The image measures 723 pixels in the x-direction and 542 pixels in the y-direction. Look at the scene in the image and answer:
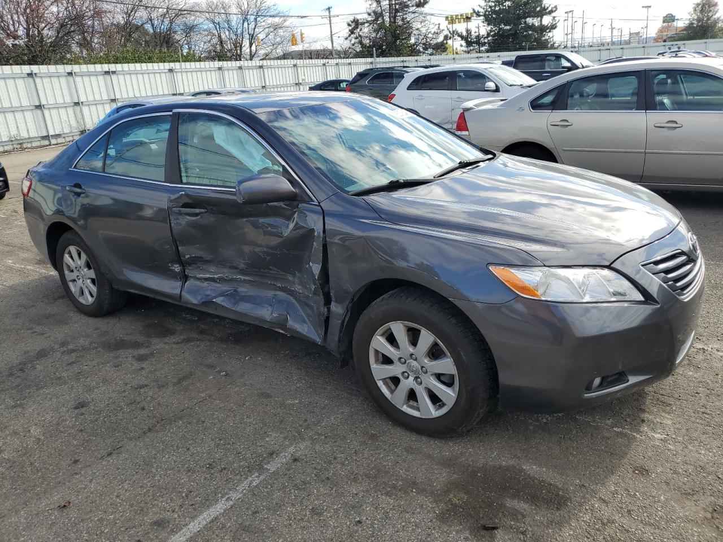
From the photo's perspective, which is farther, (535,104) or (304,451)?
(535,104)

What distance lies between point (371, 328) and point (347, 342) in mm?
303

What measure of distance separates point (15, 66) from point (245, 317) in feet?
60.6

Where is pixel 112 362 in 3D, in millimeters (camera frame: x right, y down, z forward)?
(-1662, 613, 4098)

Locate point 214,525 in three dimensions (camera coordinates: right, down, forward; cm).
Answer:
(-61, 105, 253)

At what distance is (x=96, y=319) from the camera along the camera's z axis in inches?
191

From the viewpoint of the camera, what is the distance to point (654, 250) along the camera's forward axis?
280cm

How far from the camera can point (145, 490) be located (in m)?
2.78

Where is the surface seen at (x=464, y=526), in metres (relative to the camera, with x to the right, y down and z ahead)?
(0.41, 1.01, 2.42)

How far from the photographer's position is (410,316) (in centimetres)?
286

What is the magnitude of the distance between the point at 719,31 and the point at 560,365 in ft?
269

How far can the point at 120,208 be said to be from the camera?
423 cm

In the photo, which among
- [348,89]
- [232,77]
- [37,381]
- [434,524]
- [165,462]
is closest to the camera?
[434,524]

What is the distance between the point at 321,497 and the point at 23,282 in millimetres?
4553

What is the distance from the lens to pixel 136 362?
13.4ft

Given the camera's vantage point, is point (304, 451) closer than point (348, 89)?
Yes

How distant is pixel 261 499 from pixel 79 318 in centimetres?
296

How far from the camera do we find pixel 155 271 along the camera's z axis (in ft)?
13.8

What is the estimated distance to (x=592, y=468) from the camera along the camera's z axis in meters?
2.72

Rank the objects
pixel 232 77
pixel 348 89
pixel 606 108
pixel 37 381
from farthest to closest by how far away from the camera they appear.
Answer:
pixel 232 77, pixel 348 89, pixel 606 108, pixel 37 381

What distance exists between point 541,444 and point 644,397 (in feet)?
2.38

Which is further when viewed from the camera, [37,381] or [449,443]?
[37,381]

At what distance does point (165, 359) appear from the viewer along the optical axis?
409 centimetres
